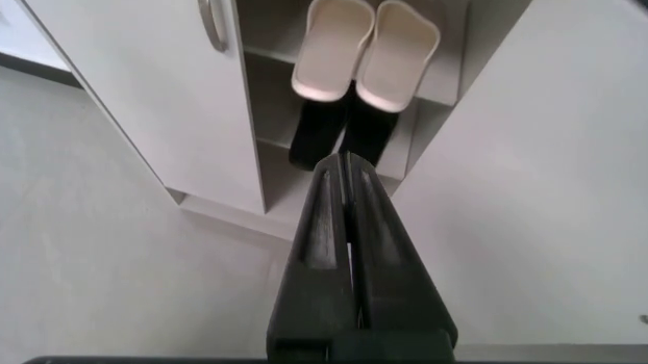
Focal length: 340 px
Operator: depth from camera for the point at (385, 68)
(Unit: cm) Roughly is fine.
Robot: ~44 centimetres
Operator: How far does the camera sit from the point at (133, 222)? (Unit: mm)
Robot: ~921 millimetres
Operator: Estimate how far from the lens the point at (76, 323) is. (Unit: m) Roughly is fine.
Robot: ~0.79 metres
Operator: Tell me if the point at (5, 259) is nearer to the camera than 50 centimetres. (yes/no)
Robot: no
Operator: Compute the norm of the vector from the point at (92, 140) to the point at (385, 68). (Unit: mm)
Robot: ~978 millimetres
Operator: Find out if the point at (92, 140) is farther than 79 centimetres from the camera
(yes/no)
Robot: yes
